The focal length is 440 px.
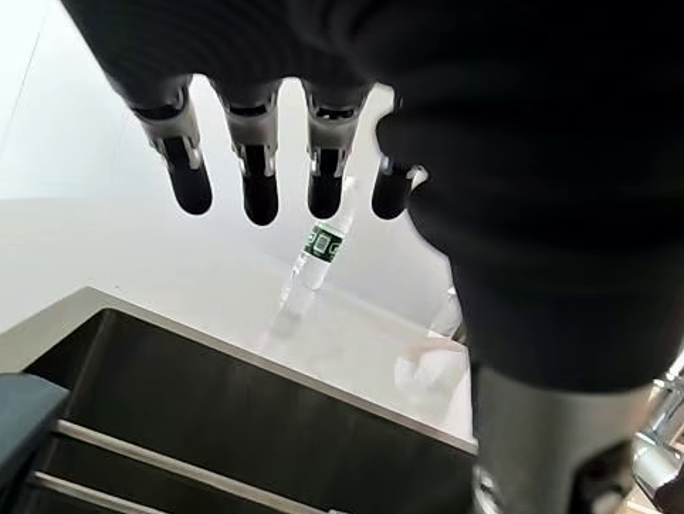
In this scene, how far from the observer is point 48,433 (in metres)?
0.150

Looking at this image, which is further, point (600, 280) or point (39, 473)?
point (39, 473)

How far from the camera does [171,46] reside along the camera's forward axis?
8.1 cm

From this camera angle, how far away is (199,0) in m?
0.070

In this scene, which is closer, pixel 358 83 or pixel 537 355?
pixel 537 355

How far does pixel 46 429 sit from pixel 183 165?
109 mm

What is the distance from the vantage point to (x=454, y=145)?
0.056 m

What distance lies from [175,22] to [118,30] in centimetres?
1.1

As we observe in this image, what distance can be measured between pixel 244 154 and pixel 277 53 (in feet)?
0.307

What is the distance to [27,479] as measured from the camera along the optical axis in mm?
141

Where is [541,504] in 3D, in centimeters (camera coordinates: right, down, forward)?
(4.3, 5.4, 9.2)

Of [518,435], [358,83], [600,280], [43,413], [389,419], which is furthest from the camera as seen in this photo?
[389,419]

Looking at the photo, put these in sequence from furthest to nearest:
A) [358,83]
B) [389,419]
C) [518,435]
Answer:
[389,419]
[358,83]
[518,435]

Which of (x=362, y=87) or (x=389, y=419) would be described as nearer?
(x=362, y=87)

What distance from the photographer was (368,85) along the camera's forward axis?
107 millimetres

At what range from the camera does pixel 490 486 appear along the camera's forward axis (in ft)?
0.320

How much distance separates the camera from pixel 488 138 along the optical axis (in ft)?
0.174

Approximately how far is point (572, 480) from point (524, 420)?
2.4 cm

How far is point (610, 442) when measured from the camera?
0.078m

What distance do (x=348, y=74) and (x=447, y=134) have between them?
43 millimetres

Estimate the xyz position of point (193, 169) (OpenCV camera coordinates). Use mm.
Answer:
(-57, -33, 166)

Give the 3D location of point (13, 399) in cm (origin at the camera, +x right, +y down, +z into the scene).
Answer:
(-11.8, 5.1, 14.6)
